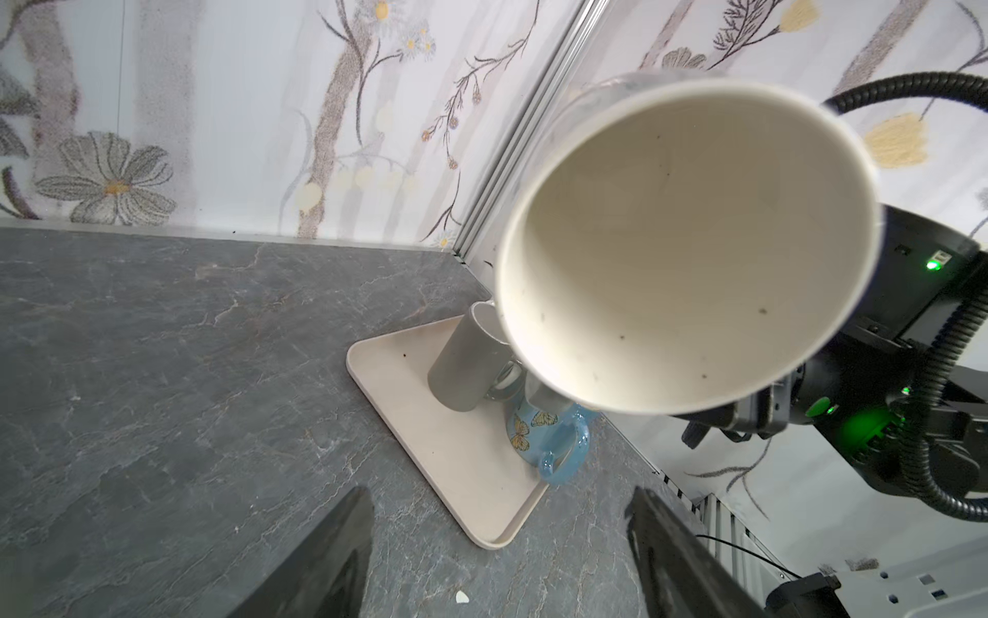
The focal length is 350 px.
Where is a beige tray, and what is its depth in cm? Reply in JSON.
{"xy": [489, 487], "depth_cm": 38.7}
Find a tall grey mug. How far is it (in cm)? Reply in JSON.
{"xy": [475, 365], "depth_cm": 41.4}
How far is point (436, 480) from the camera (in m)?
0.357
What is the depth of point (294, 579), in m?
0.062
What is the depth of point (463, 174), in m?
0.768
